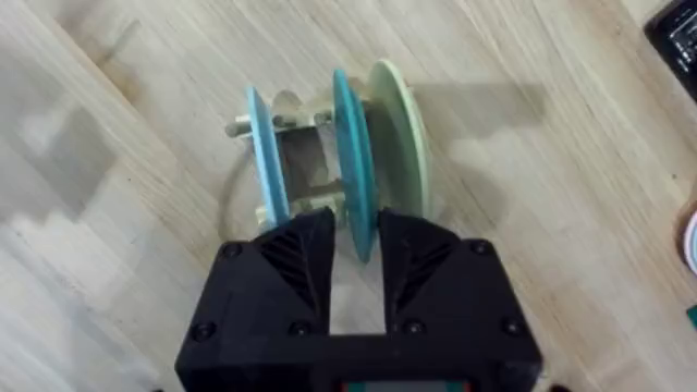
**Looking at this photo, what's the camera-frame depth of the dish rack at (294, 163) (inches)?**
11.7 in

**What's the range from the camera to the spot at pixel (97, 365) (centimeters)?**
33.2 cm

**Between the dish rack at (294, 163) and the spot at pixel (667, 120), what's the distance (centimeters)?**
27.8 cm

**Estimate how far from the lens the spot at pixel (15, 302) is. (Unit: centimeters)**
32.1 cm

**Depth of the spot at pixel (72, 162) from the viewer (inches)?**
11.8 in

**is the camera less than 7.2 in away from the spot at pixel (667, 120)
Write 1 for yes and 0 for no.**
0

